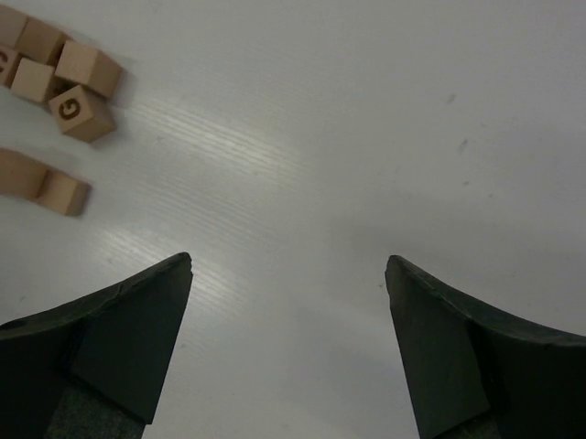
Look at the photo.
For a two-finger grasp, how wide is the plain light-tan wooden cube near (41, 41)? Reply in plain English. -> The width across the plain light-tan wooden cube near (41, 41) works out to 3.3 centimeters.
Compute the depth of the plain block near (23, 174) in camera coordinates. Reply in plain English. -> The distance from the camera to the plain block near (23, 174) comes out to 26.6 centimeters.
